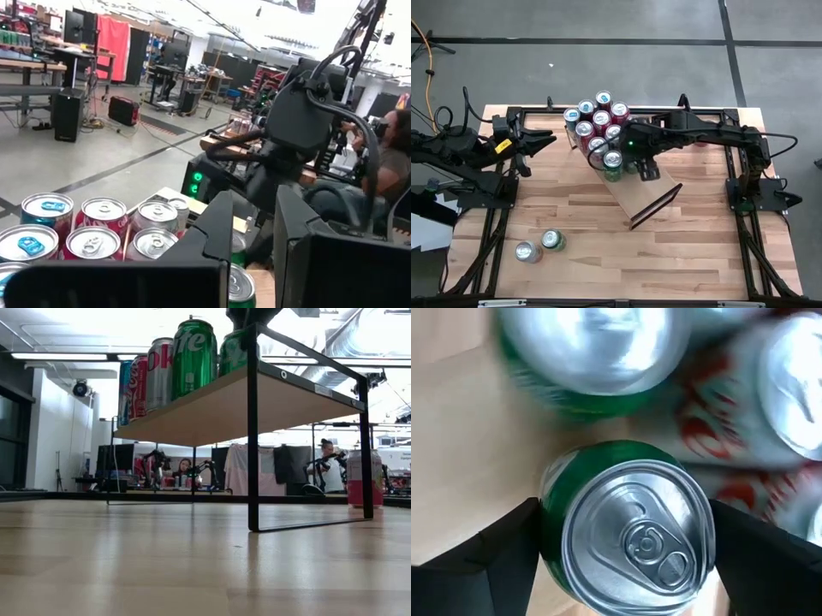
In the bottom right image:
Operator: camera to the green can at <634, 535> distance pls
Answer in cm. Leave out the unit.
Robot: 8.4
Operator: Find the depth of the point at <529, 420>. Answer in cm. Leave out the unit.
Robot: 19.0
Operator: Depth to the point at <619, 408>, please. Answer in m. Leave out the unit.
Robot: 0.093
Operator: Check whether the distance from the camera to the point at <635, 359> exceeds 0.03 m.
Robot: Yes
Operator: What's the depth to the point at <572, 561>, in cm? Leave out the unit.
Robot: 8.0
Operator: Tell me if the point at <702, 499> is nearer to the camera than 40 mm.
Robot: No
